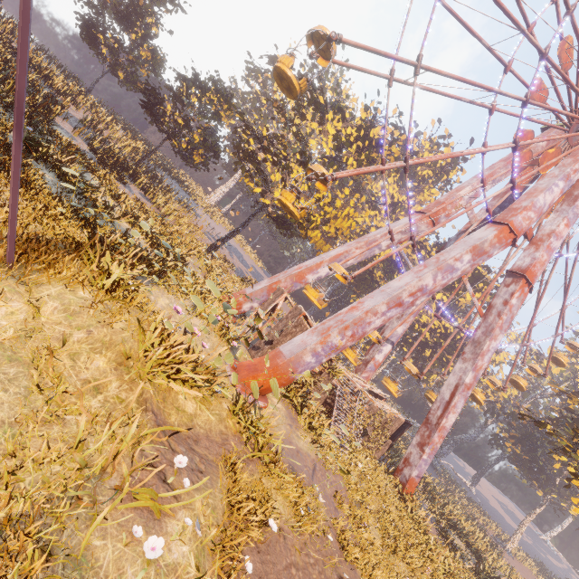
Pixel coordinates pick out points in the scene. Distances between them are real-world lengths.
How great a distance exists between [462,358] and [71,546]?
69.2 ft

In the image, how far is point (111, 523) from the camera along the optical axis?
362 centimetres

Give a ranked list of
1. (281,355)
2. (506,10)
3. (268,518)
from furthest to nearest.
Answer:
(506,10) → (281,355) → (268,518)

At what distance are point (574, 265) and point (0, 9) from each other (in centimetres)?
5914

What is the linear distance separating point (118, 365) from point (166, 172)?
39.2 metres

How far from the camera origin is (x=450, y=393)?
1889 cm

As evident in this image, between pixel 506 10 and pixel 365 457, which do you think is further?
pixel 365 457

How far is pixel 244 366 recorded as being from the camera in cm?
1266

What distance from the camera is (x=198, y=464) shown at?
6.19 m

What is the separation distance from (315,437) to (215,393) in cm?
684

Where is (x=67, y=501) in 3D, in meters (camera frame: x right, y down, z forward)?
(-2.81, 2.69, 3.67)

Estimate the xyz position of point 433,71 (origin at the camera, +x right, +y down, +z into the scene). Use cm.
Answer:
(702, -1058, 1408)

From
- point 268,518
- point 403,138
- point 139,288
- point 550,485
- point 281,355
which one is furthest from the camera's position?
point 550,485

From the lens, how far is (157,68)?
33.3 metres

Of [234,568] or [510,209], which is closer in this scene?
[234,568]

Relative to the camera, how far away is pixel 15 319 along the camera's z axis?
218 inches

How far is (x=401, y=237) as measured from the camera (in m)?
21.0

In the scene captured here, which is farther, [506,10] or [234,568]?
[506,10]

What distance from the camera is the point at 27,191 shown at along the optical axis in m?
9.47

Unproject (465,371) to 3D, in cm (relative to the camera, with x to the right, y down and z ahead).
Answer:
(1134, 528, 1866)

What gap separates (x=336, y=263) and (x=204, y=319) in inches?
317

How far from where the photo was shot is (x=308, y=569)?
656cm

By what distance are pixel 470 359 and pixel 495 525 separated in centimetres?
5063
